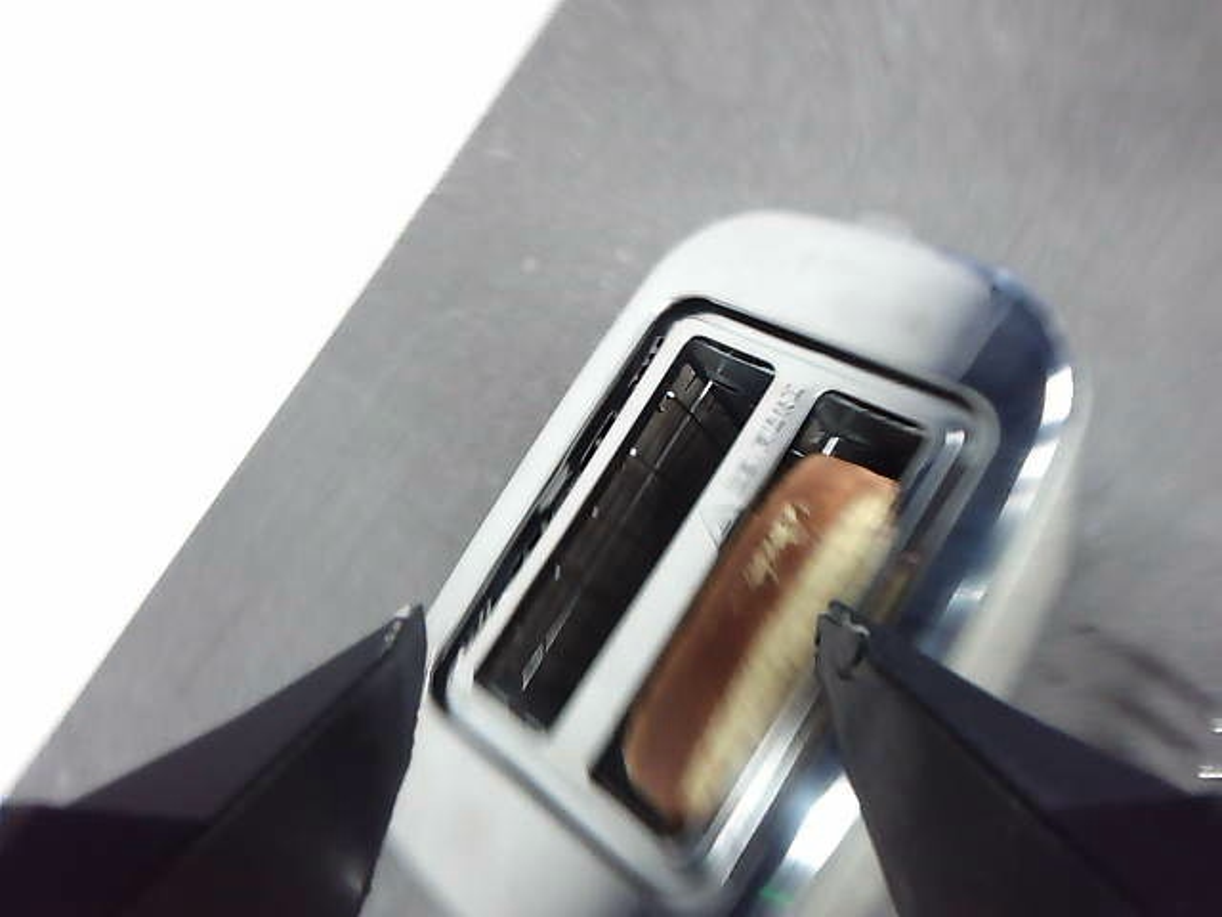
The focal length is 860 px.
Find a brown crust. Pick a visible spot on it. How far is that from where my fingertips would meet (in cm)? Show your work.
Where the fingertips would meet: pixel (625, 634), depth ≈ 13.3 cm
Brown crust: pixel (736, 602), depth ≈ 22.2 cm
Ahead = object depth - fingertip depth = 22.2 - 13.3 = 8.9 cm
Right of the fingertips ≈ 2.8 cm
Down from the fingertips ≈ 1.0 cm
Distance = sqrt(ahead^2 + right^2 + down^2) = sqrt(8.9^2 + 2.8^2 + 1.0^2) = 9.4 cm
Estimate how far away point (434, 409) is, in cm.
58.6
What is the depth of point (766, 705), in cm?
23.4
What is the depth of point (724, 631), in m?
0.220
